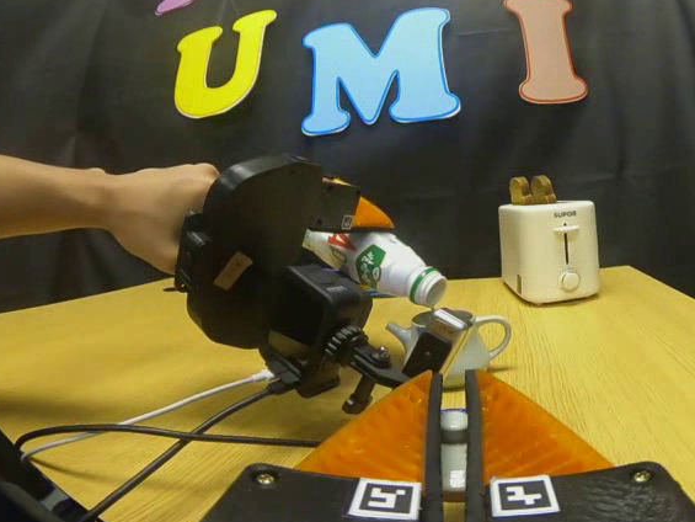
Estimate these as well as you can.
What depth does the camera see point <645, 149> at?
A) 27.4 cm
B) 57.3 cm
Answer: B
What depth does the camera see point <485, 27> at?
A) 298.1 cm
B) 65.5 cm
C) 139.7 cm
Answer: B
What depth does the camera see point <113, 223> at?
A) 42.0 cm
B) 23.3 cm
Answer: B
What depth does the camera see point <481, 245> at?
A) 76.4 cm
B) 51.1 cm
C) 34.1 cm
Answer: A
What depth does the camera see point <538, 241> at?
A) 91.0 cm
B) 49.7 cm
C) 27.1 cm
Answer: B
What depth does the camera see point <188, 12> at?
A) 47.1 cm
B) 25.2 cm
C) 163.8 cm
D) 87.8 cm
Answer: D
